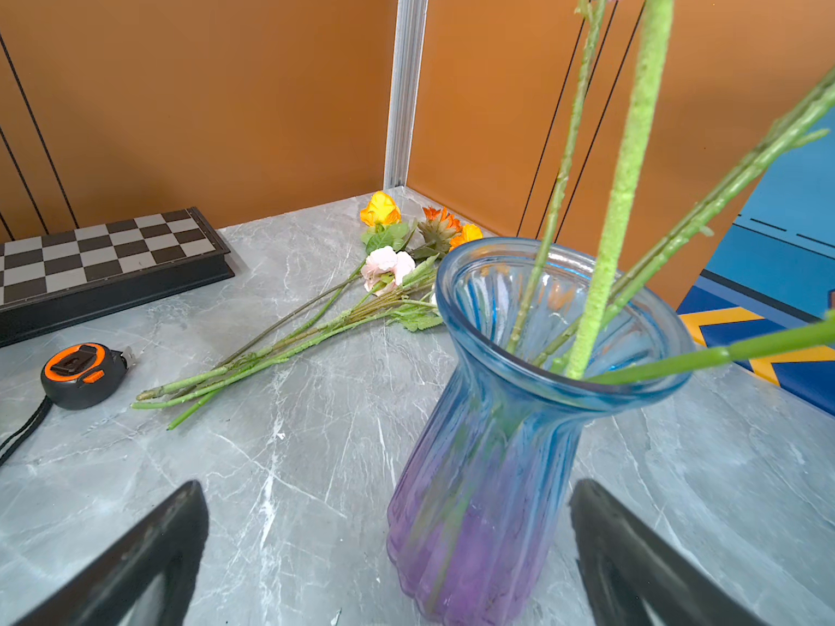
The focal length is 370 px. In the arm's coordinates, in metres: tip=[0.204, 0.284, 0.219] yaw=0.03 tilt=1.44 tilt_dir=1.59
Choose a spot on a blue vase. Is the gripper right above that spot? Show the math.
Blue vase: at (472, 513)
Where the gripper would land: below the picture
Offset right in the picture ~ 0.052 m
Offset up in the picture ~ 0.044 m
Picture right, in the arm's axes = (cos(yaw), sin(yaw)) = (cos(0.03), sin(0.03)) = (1.000, 0.030)
Picture up, in the arm's axes = (-sin(yaw), cos(yaw)) = (-0.030, 1.000)
Move = offset right * picture right + offset up * picture up = 0.052 * (1.000, 0.030) + 0.044 * (-0.030, 1.000) = (0.051, 0.046) m
Goal = tip + move = (0.204, 0.284) + (0.051, 0.046) = (0.255, 0.330) m
Length of the move = sqrt(0.051**2 + 0.046**2) = 0.069 m
Lined up (within 0.02 m)? 0.069 >= 0.02, so no
